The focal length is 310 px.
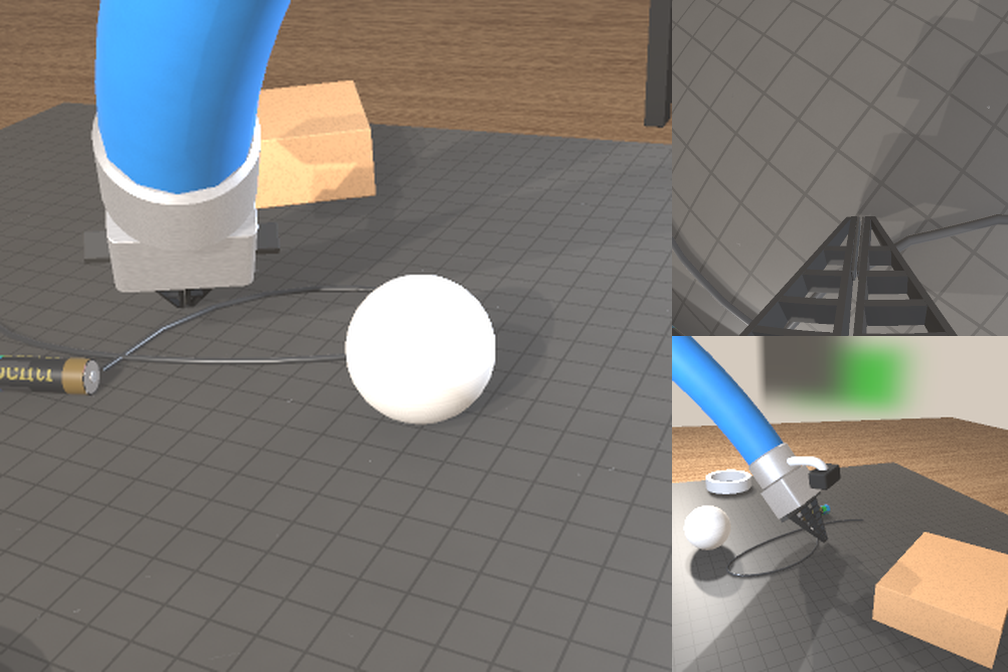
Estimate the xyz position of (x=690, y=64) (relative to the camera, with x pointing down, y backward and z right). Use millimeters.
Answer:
(-50, -136, -75)

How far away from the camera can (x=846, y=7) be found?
117 millimetres

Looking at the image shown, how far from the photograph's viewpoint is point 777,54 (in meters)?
0.123

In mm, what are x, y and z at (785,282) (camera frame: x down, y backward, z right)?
(43, -113, -22)

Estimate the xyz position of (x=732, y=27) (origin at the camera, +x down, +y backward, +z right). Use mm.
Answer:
(-65, -132, -52)

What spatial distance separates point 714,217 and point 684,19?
0.107 m

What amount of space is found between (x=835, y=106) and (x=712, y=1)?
96 mm

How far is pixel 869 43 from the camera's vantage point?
0.371 ft

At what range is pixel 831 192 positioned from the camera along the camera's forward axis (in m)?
0.111

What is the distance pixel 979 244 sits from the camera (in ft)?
0.315

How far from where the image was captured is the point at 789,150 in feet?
0.384

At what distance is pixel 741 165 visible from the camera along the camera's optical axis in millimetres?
122

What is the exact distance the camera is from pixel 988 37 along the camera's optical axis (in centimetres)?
10.1

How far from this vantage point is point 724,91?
0.421ft
